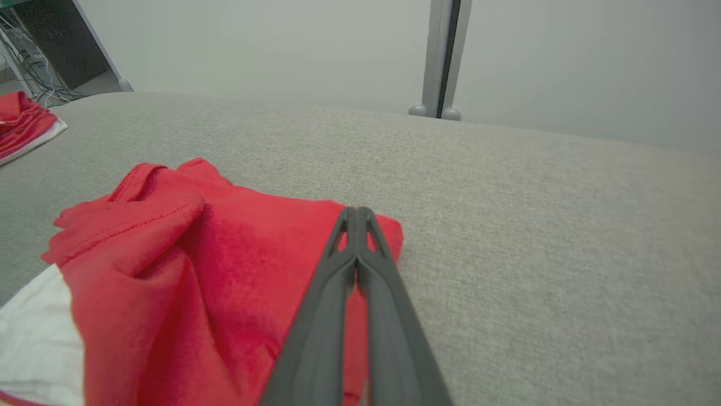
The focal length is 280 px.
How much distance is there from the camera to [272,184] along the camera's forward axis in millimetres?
223

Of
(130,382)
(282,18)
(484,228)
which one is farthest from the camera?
(282,18)

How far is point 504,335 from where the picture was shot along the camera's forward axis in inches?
5.19

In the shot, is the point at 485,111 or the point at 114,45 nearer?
the point at 485,111

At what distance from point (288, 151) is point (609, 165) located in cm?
28.7

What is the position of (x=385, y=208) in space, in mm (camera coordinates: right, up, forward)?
(20, -6, 196)

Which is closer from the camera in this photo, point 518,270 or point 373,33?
point 518,270

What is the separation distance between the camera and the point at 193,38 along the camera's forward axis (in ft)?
2.203

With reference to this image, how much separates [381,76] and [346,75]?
0.080 metres

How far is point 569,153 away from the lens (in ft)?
0.823

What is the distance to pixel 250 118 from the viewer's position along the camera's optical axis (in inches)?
12.93

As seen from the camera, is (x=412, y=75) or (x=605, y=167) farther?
(x=412, y=75)

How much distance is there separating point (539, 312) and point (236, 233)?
16.3cm

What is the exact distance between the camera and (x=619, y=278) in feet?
0.492

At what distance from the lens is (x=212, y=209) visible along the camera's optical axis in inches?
6.43

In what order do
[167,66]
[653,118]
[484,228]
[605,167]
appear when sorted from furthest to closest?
[167,66] > [653,118] > [605,167] > [484,228]

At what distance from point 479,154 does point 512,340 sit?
0.536ft

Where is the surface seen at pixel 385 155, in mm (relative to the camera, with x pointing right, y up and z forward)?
(24, 40, 247)

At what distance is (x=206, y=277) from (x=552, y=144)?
12.34 inches

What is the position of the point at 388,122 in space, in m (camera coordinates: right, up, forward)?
(0.035, 0.086, 0.309)

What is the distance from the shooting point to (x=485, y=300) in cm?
14.4

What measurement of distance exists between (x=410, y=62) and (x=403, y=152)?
0.364 metres

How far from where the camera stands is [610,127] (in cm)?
47.9
